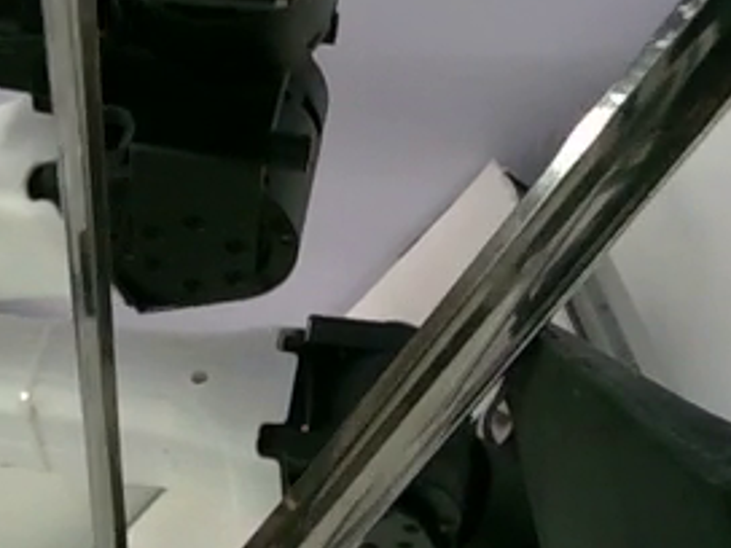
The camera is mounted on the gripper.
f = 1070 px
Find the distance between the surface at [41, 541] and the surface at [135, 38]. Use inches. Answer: ~29.1 in
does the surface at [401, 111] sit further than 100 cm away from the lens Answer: no
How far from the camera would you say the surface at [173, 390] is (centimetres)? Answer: ~40.4 cm
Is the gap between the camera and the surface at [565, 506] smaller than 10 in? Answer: yes
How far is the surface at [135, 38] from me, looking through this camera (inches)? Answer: ~10.8 in
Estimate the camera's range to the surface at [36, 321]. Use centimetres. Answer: ~42.2 cm
